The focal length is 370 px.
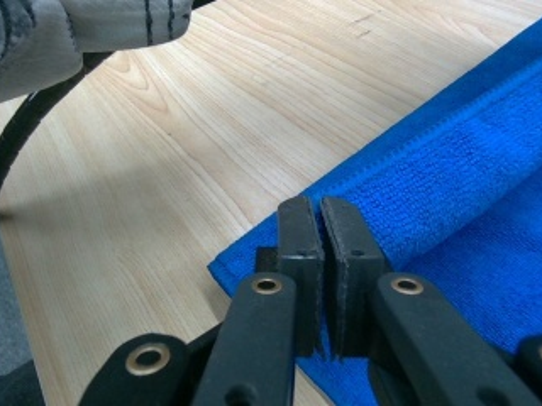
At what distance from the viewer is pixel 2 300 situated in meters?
0.932

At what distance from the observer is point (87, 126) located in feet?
0.909

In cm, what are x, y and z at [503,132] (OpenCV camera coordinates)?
(9.7, -2.9, 14.9)

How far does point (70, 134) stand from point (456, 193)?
0.262 metres

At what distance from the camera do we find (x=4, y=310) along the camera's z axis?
0.913 metres

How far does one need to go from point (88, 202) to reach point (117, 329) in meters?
0.090

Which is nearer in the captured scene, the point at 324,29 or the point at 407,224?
the point at 407,224

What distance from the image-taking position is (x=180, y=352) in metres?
0.057

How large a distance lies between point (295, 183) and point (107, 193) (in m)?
0.116

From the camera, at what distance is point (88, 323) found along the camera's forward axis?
6.92 inches

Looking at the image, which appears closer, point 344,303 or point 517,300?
point 344,303

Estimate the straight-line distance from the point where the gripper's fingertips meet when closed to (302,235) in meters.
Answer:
0.027

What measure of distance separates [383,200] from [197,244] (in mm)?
106

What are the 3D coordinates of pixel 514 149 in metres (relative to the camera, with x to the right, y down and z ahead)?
(0.101, -0.022, 0.149)

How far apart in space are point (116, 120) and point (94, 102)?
0.039 metres

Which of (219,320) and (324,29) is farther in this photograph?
(324,29)

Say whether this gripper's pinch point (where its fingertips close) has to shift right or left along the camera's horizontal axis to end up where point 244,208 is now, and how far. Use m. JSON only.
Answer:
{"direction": "left", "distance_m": 0.027}

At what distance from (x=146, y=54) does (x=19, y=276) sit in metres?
0.221

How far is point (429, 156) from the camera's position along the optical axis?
135 millimetres

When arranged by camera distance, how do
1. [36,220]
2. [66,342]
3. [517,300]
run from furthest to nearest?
1. [36,220]
2. [66,342]
3. [517,300]

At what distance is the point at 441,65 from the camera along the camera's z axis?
0.861 ft

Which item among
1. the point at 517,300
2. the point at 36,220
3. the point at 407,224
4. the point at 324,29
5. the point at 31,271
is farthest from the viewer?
the point at 324,29

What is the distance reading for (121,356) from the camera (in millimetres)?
56

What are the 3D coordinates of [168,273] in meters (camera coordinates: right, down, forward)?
(-0.051, 0.035, 0.187)

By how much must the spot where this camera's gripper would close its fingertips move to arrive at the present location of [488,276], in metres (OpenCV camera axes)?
(0.085, 0.026, 0.048)

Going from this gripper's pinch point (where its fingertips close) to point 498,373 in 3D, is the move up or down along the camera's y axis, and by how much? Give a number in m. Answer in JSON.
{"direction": "down", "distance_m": 0.016}

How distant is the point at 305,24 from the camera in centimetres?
32.8
